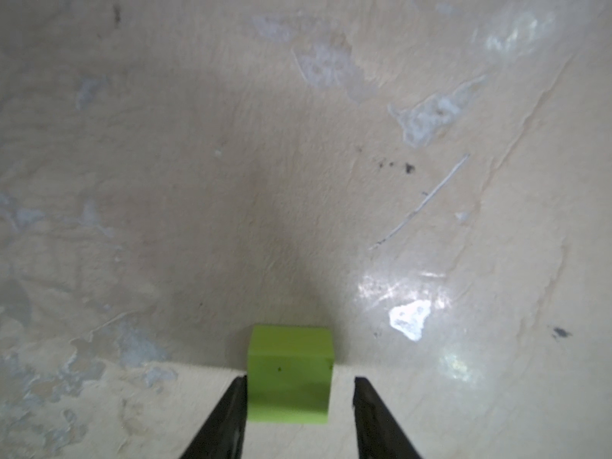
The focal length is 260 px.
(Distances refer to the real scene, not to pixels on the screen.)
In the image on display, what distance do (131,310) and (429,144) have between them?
12.3cm

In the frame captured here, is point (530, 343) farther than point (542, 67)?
Yes

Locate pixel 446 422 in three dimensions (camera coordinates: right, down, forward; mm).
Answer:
(64, 82, 121)

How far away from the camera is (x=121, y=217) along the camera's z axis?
0.09 meters

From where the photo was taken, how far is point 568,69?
0.263 feet

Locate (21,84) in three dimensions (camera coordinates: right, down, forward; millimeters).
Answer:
(-87, -42, 76)

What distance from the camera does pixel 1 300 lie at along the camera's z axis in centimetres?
9.6

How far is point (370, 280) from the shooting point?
3.89 inches

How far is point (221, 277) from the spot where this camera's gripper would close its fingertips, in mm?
43

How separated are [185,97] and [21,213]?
7.0 cm

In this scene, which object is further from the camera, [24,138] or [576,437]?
[576,437]

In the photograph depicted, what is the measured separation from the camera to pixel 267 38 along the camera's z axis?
75mm

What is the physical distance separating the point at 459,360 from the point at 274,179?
10.4cm

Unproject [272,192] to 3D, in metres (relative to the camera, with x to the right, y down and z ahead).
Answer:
(-0.012, -0.012, 0.088)

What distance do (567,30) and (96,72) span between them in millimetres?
143

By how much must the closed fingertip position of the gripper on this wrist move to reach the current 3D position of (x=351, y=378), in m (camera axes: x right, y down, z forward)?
(0.022, 0.011, 0.017)

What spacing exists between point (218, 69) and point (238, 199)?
3.8 centimetres

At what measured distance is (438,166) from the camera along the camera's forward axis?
0.287 feet

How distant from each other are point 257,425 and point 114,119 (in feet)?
0.42

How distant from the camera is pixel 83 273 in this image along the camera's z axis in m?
0.09

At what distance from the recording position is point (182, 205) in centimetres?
8.8

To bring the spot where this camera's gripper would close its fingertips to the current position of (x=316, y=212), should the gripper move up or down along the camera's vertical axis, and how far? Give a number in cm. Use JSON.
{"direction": "up", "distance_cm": 5.4}

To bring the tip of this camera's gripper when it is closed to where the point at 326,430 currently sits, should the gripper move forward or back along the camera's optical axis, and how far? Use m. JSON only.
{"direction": "forward", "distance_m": 0.025}

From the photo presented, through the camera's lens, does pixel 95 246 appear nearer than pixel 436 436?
Yes

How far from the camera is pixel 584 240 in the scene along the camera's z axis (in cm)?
9.7
